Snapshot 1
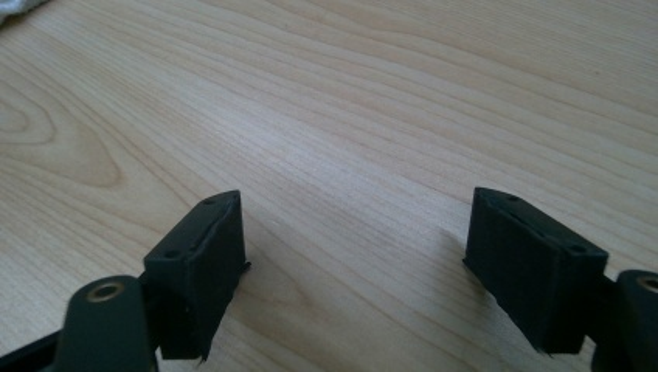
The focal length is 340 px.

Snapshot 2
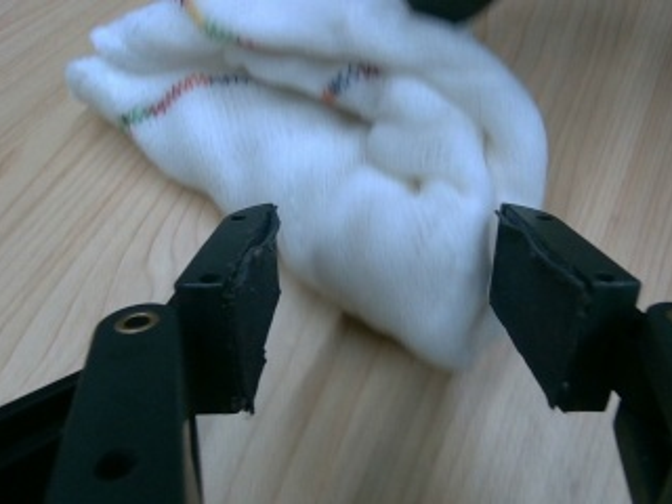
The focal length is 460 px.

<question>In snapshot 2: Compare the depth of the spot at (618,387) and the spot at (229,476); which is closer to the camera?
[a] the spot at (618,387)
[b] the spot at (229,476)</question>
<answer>[a]</answer>
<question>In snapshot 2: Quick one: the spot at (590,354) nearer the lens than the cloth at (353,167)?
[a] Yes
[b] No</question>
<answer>[a]</answer>
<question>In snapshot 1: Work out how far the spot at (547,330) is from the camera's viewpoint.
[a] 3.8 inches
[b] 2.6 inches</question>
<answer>[b]</answer>
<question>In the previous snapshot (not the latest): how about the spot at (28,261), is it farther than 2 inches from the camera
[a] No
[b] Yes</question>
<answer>[b]</answer>
